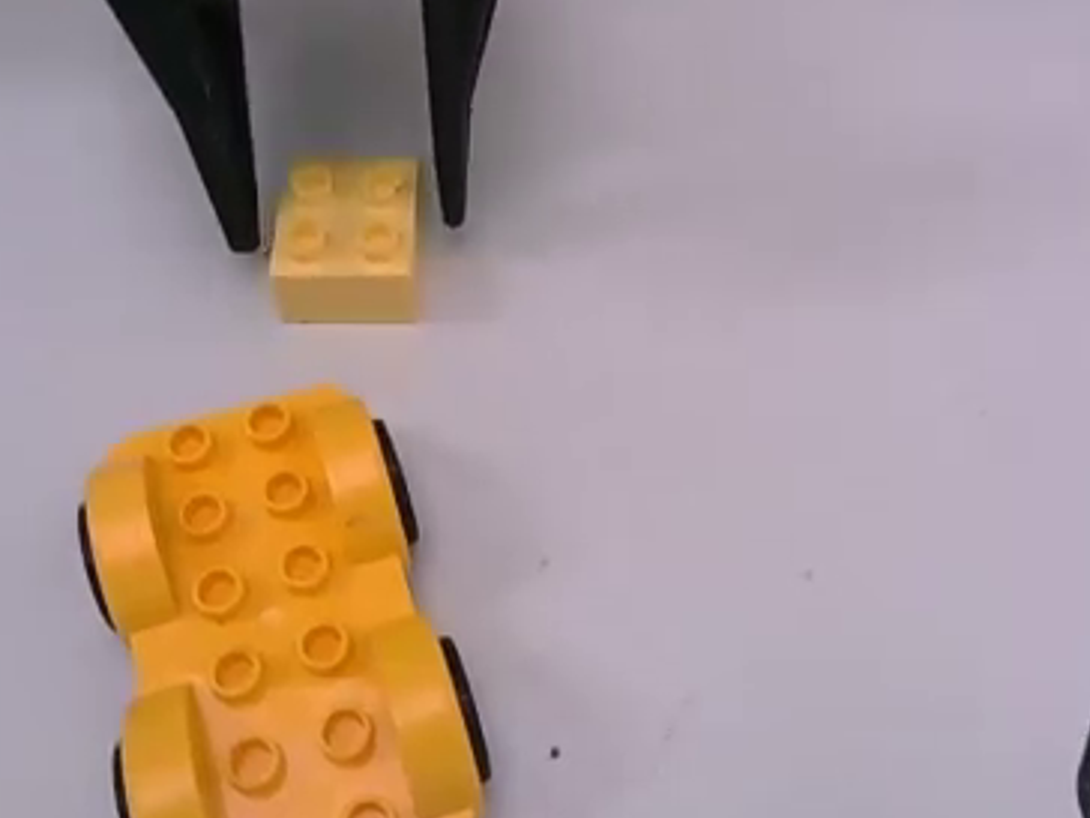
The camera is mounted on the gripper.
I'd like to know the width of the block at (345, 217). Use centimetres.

Just about 3.2 centimetres.

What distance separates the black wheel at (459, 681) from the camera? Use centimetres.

The camera is 20.9 centimetres from the black wheel at (459, 681).

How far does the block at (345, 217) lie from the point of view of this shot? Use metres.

0.267 metres or so.

